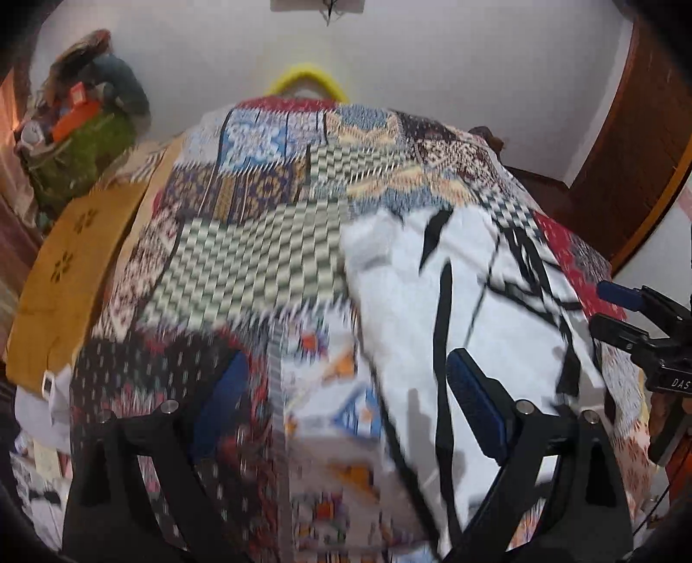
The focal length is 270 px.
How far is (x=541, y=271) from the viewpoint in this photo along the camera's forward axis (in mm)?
203

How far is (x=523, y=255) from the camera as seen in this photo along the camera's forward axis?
0.21 metres

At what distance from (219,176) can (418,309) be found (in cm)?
41.7

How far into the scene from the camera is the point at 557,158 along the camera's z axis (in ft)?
4.80

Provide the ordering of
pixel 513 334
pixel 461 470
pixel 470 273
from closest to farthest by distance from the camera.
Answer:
1. pixel 461 470
2. pixel 513 334
3. pixel 470 273

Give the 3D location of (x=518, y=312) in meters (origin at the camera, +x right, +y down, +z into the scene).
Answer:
(0.142, 0.026, 0.185)

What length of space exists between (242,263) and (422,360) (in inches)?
9.50

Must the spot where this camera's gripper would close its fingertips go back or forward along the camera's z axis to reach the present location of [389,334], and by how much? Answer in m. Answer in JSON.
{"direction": "forward", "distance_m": 0.060}

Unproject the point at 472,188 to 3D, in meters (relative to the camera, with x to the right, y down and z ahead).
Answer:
(0.184, -0.134, 0.341)

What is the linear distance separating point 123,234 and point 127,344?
12.07 inches

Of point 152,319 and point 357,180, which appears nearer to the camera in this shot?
point 152,319

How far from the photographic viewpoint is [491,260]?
208mm

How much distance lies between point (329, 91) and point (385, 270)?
1.28 m

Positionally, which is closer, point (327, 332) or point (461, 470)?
point (461, 470)

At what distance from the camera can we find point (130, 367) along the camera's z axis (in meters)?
0.19

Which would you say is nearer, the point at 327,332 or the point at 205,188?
the point at 327,332

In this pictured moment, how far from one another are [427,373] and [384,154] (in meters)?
0.42

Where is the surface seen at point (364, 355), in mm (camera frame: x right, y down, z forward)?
(14, 60, 204)

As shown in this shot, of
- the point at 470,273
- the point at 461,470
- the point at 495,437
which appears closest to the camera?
the point at 495,437

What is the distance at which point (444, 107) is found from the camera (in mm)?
1195

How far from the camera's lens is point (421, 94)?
3.706ft

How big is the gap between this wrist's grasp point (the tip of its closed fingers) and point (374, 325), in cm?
6.8

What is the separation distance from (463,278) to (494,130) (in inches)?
67.13

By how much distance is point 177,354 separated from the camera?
8.40 inches

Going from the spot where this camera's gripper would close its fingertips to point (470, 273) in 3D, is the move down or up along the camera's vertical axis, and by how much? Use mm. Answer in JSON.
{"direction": "up", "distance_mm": 40}

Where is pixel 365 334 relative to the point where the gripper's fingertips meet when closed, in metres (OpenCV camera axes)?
(0.015, 0.006, 0.068)

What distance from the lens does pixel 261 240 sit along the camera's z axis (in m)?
0.33
